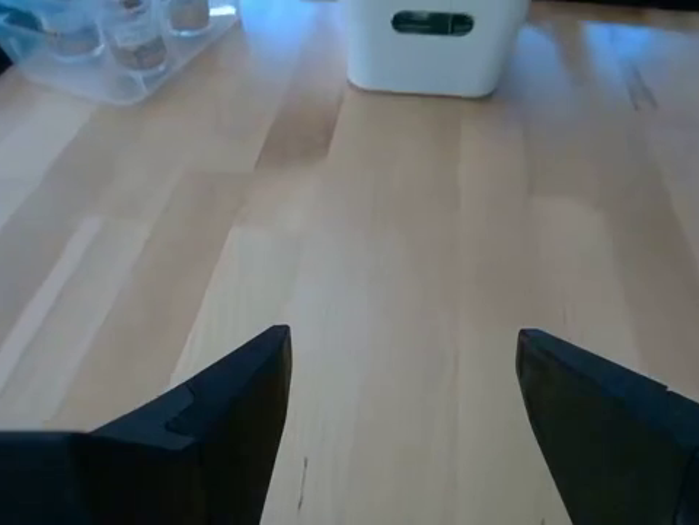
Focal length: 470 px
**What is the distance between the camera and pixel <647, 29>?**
Approx. 0.454 meters

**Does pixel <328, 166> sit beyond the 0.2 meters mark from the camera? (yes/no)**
Yes

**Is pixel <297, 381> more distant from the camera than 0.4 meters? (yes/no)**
No

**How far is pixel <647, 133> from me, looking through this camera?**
Approx. 0.355 meters

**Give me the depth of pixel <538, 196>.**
Approx. 0.314 meters

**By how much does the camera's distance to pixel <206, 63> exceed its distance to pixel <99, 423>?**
Approx. 0.192 meters

